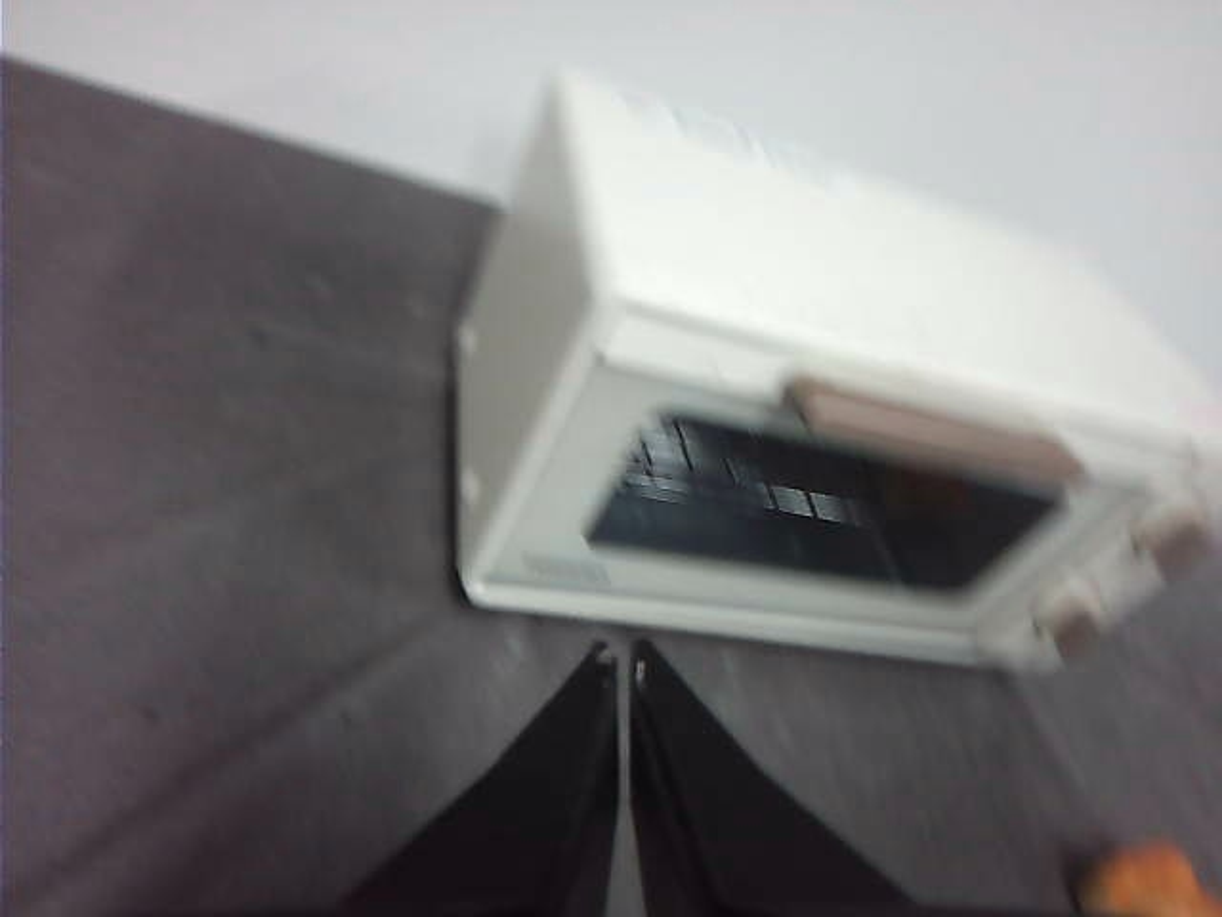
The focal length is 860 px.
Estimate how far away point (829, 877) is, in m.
0.068
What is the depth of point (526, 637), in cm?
42.2
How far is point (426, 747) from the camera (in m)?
0.361
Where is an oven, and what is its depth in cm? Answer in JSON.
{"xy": [764, 383], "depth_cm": 31.4}
